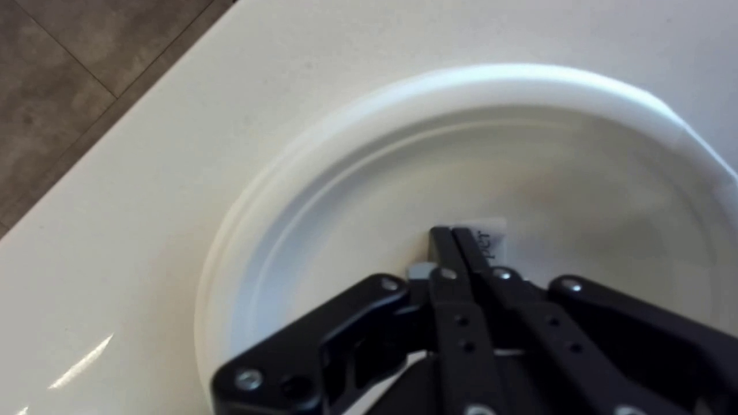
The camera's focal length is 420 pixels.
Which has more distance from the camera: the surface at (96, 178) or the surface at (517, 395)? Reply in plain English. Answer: In terms of distance to the camera, between the surface at (517, 395) and the surface at (96, 178) the larger belongs to the surface at (96, 178).
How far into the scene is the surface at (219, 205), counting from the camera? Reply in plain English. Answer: The photo places the surface at (219, 205) at a depth of 15.8 cm.
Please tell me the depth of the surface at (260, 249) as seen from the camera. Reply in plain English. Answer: From the viewpoint of this photo, the surface at (260, 249) is 15.3 cm away.
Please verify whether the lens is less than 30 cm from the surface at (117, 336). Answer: Yep
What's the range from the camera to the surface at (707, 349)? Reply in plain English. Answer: The camera depth at the surface at (707, 349) is 9.4 cm.
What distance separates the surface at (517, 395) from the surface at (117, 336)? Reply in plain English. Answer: The surface at (117, 336) lies at a distance from the surface at (517, 395) of about 16.4 cm.
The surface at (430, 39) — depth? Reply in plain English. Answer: By my estimate, the surface at (430, 39) is 14.1 cm from the camera.
